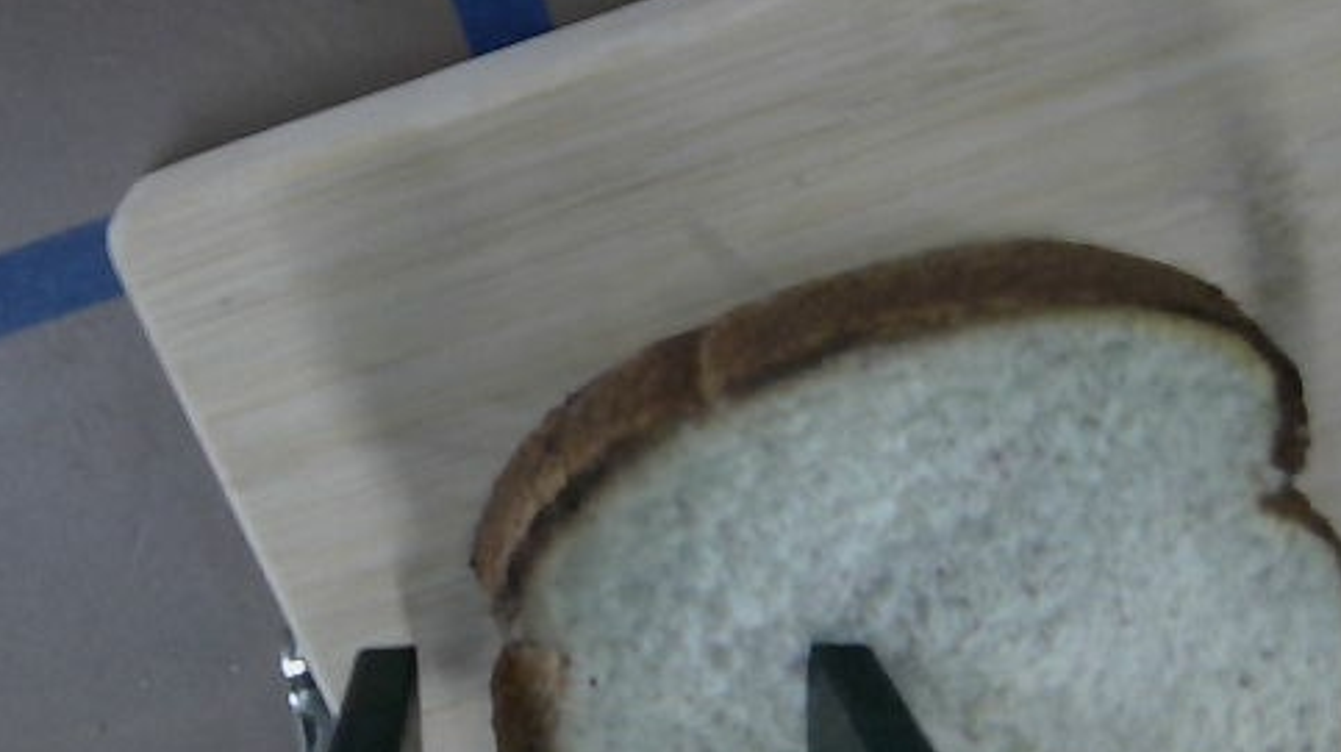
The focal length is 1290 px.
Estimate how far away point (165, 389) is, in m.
0.161
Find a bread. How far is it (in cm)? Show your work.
Position in the image: (1000, 462)
Opposite edges: (501, 622), (1337, 535)
Size in pixels = √((1337 − 501)² + (622 − 535)²) = 841 px
Real size ≈ 9.4 cm
Distance = focal length × real size / size in pixels = 1290 × 9.4 / 841 = 14.4 cm
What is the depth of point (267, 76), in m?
0.148
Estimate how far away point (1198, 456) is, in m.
0.139
